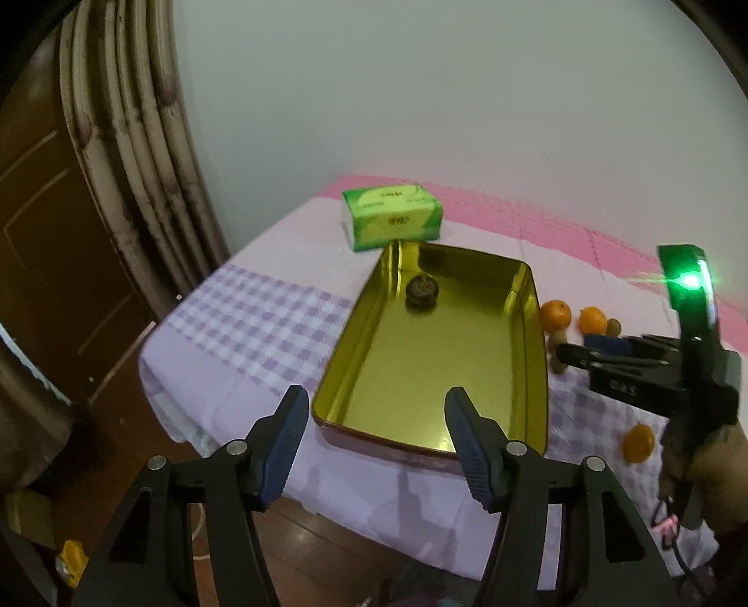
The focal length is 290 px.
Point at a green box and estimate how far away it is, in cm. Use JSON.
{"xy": [377, 215], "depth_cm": 37.1}
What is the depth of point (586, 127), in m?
0.334
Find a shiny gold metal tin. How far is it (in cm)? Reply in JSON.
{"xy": [396, 361], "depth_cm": 27.6}
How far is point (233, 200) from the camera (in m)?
0.886
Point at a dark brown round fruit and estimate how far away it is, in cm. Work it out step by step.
Location: (421, 292)
Endpoints: (406, 289), (438, 289)
Apparent span = 438 - 406 = 32 px
Real span ≈ 3.7 cm
Depth = focal length * real span / apparent span = 290 * 3.7 / 32 = 33.5 cm
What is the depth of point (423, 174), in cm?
57.1
